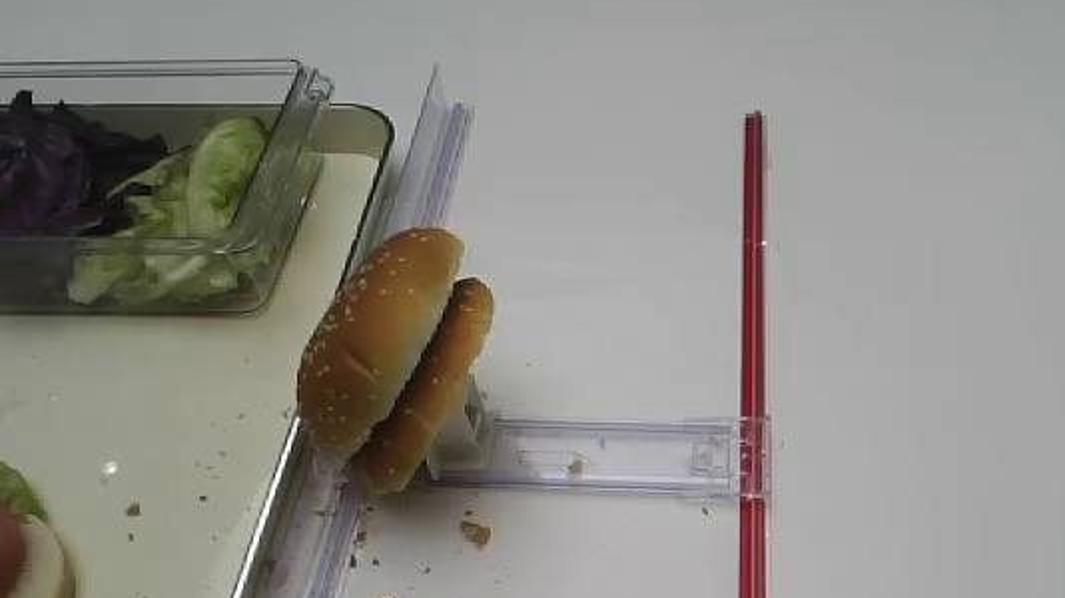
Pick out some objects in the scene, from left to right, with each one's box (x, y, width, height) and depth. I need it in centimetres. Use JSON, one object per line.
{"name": "clear plastic container", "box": [0, 60, 333, 255], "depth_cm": 43.6}
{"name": "purple cabbage", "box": [0, 92, 168, 145], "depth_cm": 44.9}
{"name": "green lettuce", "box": [0, 460, 48, 62], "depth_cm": 38.9}
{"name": "green lettuce", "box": [68, 118, 199, 187], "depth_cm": 44.2}
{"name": "sesame seed bun", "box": [297, 229, 168, 229], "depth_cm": 31.4}
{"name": "sandwich", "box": [297, 229, 198, 265], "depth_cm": 31.6}
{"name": "sesame seed bun", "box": [351, 277, 144, 217], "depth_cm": 33.7}

